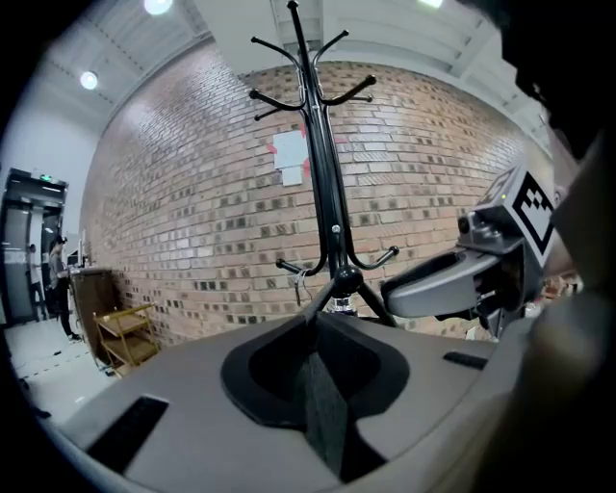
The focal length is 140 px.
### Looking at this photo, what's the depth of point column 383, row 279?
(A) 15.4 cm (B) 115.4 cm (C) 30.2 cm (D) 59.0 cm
D

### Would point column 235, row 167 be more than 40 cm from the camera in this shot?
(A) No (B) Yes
B

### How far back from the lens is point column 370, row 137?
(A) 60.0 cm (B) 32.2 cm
A

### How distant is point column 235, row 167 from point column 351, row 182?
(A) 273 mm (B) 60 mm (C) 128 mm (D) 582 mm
D

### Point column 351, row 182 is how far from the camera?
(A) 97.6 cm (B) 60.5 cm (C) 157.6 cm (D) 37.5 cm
B

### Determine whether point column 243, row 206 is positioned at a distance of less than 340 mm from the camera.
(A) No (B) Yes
A

